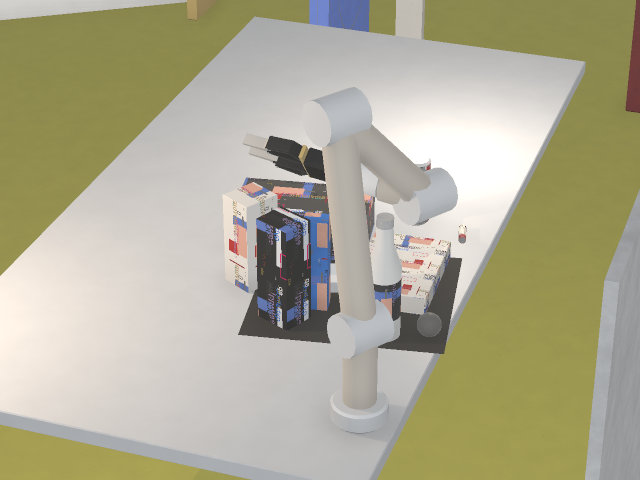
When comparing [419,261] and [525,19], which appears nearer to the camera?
[419,261]

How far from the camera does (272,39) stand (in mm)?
4050

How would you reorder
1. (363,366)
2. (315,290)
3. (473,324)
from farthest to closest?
(473,324), (315,290), (363,366)

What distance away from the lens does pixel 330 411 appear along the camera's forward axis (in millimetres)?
2719

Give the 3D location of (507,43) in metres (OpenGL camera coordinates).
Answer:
(0.661, 0.693, -5.980)

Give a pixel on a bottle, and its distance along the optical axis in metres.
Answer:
(387, 269), 2.851 metres

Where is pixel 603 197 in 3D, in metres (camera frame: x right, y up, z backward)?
(0.836, 0.125, -5.003)

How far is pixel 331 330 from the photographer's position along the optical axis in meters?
2.644

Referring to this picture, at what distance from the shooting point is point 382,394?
2728 mm

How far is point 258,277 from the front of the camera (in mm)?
2951

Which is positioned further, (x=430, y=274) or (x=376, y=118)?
(x=376, y=118)

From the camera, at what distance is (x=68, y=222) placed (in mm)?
3285

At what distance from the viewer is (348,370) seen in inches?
104.85

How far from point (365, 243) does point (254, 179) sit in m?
0.723

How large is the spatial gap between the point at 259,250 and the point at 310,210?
0.858 ft

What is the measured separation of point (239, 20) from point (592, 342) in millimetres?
2330

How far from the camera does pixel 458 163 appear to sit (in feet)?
11.472

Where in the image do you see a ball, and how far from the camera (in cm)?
(429, 324), 290.9 cm

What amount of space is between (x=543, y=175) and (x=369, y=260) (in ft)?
8.562
